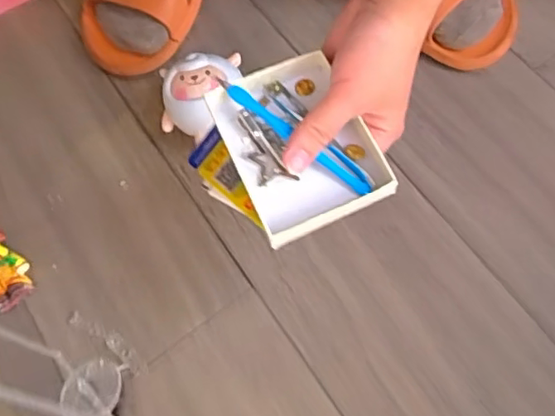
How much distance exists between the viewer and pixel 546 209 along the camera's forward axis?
42.3 centimetres

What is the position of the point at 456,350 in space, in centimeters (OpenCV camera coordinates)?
(12.7, 10.1, 40.0)

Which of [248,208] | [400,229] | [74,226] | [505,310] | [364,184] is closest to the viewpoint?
[364,184]

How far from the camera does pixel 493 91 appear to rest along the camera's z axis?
473 mm

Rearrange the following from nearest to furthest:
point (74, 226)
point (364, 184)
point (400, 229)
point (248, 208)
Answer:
point (364, 184) < point (248, 208) < point (400, 229) < point (74, 226)

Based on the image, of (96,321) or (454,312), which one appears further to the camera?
(96,321)

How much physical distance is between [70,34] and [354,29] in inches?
14.74

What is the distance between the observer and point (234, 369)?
0.43 metres

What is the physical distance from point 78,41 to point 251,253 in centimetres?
27.9

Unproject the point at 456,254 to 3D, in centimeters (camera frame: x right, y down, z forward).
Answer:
(13.5, 3.5, 42.3)

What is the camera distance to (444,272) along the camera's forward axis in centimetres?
42.2

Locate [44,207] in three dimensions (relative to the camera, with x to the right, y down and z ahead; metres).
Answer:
(-0.187, -0.002, 0.512)

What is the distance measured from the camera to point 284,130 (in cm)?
31.2

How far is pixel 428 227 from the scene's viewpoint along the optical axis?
0.44 metres

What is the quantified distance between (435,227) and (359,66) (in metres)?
0.19

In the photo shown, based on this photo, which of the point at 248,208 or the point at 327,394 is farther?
the point at 327,394

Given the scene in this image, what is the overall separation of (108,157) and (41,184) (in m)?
0.06

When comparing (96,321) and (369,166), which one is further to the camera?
(96,321)

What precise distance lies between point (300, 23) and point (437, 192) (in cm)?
20.9

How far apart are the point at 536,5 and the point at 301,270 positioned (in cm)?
31.0

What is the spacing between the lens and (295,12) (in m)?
0.54

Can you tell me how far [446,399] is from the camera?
0.39m

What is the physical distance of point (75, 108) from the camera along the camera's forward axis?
0.54m
